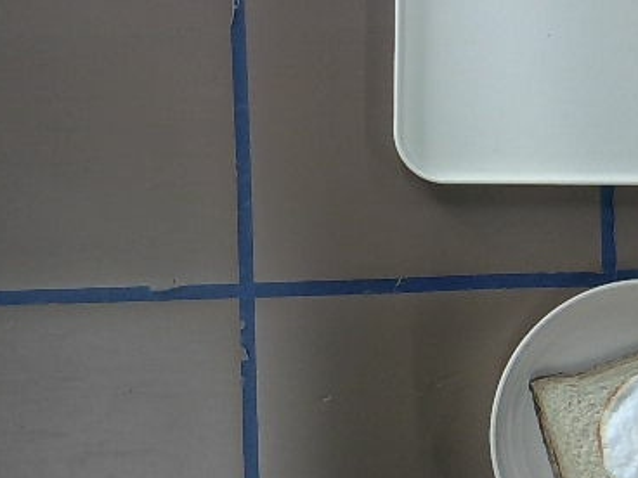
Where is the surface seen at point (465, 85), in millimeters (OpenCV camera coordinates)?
(95, -99, 539)

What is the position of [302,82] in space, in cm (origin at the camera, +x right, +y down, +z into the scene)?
(-1.1, -10.2, 53.7)

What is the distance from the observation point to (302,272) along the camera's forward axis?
1.735 ft

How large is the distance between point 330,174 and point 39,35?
0.211 m

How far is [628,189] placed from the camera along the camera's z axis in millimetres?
541

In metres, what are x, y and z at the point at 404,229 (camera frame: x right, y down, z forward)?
(0.056, -0.006, 0.533)

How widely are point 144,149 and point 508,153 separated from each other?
0.238m

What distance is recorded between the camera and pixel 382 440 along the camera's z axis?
524mm

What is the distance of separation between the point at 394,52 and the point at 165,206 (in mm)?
181

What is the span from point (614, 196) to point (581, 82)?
7.8cm

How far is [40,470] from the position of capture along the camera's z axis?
0.513 m

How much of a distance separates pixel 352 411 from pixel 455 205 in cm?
15.2

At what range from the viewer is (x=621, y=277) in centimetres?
53.7

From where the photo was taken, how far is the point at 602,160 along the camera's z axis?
1.768ft

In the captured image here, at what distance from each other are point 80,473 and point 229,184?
215 mm

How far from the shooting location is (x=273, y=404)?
1.714 feet

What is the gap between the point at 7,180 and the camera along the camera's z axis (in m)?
0.525

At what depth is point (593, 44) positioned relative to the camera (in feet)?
1.784
